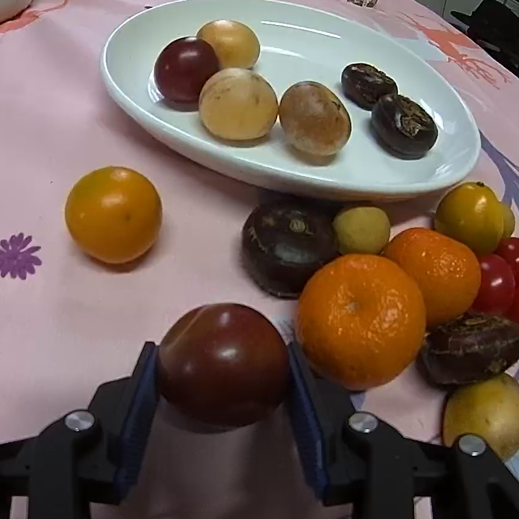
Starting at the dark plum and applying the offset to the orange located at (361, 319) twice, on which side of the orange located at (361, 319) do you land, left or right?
right
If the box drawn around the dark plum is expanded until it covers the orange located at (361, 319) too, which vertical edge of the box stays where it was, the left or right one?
left
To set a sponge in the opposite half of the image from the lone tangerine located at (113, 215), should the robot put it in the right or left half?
right
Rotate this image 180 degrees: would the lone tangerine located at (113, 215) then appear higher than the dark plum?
no
